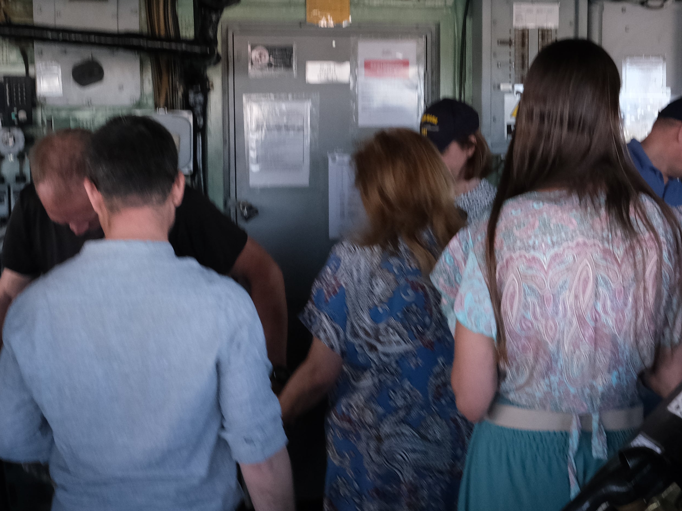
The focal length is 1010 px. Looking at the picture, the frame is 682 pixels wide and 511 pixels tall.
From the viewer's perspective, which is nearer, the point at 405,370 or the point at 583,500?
the point at 583,500

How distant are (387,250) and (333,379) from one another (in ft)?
1.26

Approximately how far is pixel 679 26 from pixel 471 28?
910 mm

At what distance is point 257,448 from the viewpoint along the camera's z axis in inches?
71.2

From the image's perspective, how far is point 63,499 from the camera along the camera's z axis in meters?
1.87

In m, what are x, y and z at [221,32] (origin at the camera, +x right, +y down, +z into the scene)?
(-0.49, -0.92, 4.21)

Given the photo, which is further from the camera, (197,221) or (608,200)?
(197,221)

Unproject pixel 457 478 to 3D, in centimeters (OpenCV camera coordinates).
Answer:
(28, 53, 239)

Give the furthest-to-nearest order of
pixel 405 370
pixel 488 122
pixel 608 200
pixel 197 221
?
pixel 488 122, pixel 197 221, pixel 405 370, pixel 608 200

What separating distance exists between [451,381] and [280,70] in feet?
7.71

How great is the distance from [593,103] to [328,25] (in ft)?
8.66

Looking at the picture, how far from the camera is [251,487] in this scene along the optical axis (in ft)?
6.16

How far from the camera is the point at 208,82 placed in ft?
13.7

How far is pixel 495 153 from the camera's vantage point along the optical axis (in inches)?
169

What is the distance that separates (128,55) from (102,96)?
0.65 feet

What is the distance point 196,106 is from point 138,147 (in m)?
2.47

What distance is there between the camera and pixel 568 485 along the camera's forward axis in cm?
176

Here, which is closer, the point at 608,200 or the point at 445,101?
the point at 608,200

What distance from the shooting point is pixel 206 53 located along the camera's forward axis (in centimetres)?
406

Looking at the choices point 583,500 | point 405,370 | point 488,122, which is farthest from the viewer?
point 488,122

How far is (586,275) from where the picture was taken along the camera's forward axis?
171 cm

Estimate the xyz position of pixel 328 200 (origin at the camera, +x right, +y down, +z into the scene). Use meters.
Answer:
(-0.05, -0.23, 4.29)

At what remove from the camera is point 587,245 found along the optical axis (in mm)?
1700
